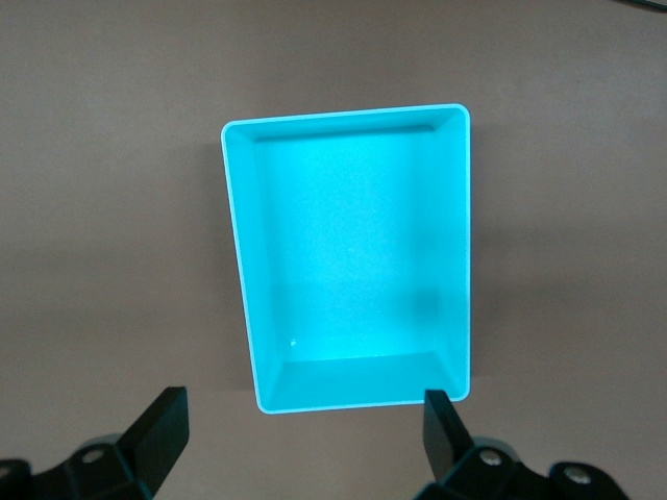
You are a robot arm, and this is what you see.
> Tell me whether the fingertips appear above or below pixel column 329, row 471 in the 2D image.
above
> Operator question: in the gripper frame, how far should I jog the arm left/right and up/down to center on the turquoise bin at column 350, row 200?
right by 29 mm, then up by 83 mm
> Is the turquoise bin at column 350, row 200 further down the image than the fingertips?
no
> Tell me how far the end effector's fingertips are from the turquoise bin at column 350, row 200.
301 mm
